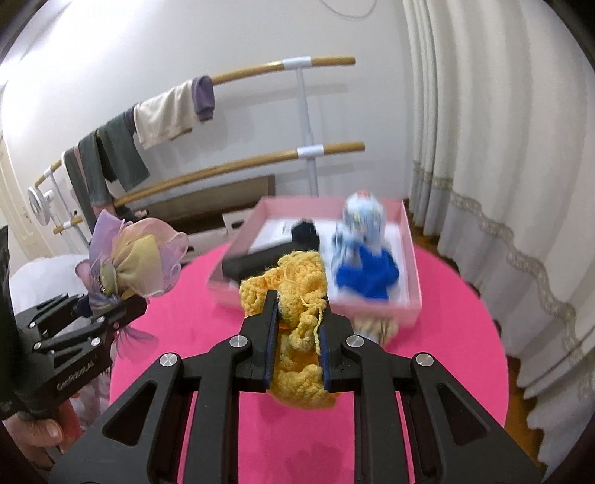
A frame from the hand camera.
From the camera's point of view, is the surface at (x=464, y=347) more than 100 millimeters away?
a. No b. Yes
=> b
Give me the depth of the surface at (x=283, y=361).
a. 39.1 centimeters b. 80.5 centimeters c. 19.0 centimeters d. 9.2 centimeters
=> d
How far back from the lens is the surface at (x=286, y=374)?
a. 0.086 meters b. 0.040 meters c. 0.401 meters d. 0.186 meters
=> a
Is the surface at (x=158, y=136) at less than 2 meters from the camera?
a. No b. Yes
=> b
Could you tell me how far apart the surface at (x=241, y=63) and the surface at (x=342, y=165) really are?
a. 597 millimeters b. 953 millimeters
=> b
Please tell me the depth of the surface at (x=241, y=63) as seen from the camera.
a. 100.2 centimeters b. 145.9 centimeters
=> a
